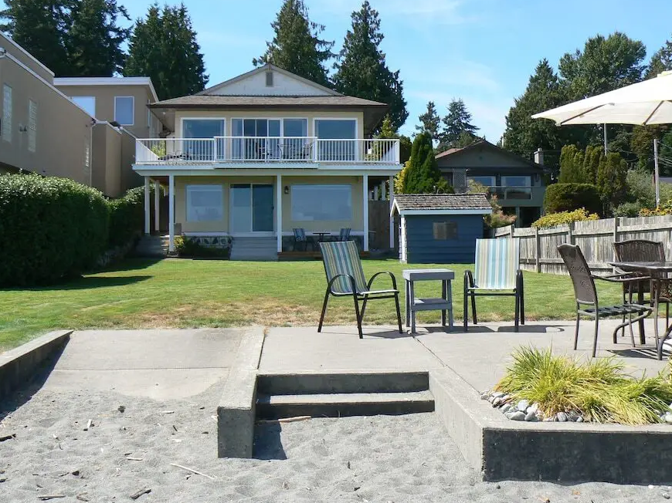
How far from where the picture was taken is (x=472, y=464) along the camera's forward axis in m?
3.91

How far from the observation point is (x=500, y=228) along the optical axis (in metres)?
23.3

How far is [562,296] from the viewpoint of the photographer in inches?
411

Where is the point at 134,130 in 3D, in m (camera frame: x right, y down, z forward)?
(-9.00, -5.39, 31.60)

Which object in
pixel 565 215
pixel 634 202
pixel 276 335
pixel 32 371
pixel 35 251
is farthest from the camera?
pixel 634 202

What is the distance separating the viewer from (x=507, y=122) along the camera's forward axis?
5737 centimetres

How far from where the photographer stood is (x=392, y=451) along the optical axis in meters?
4.27

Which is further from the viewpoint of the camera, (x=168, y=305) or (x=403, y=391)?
(x=168, y=305)

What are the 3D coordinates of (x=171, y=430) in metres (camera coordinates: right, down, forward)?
(-1.09, 1.19, 4.75)

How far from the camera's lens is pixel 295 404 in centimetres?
493

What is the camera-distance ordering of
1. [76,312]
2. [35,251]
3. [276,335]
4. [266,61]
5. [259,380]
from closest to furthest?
1. [259,380]
2. [276,335]
3. [76,312]
4. [35,251]
5. [266,61]

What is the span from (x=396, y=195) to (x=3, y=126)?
39.9 feet

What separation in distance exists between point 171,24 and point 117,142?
2386 centimetres

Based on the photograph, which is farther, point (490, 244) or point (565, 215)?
point (565, 215)

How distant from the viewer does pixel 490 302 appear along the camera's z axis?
9648 millimetres

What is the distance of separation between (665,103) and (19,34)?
50.0 metres

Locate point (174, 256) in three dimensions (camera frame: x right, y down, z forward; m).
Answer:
(-5.39, 0.17, 23.82)

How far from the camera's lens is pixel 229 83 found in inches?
1139

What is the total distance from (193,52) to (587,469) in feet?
168

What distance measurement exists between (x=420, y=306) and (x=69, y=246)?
342 inches

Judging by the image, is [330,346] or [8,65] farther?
[8,65]

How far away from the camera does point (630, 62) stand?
65.2 meters

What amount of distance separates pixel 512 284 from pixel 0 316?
5893mm
